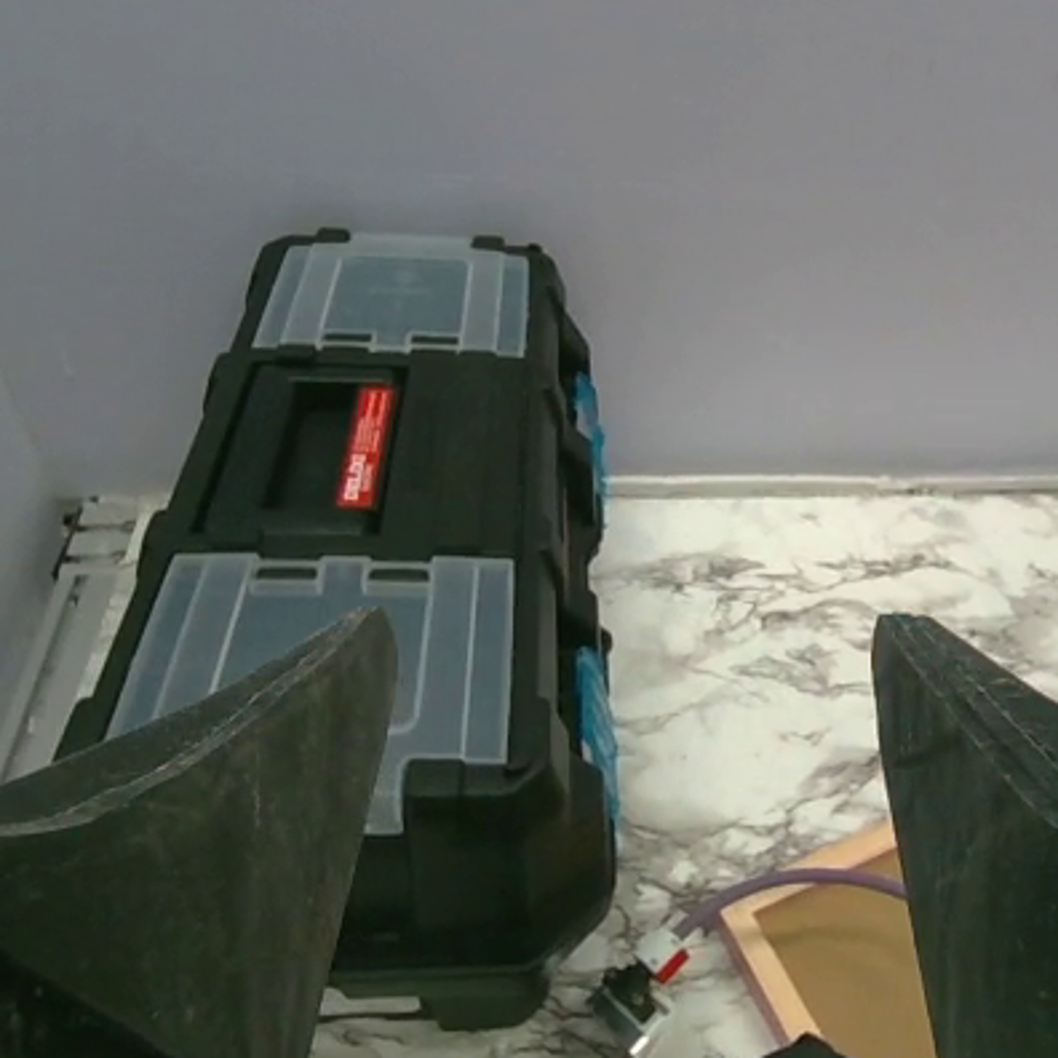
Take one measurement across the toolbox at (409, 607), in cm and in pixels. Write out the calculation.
Real span ~ 20.8 cm
Opposite edges: (167, 510), (606, 687)
Span in pixels = sqrt((606 - 167)**2 + (687 - 510)**2) = 473 px
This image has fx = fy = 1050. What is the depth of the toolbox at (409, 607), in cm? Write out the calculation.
Distance = focal length * real span / span in pixels = 1050 * 20.8 / 473 = 46.2 cm
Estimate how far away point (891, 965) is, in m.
0.539
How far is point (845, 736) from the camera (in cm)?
65.5
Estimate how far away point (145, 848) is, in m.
0.080
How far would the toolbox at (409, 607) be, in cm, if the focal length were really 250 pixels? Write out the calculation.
Distance = focal length * real span / span in pixels = 250 * 20.8 / 473 = 11.0 cm
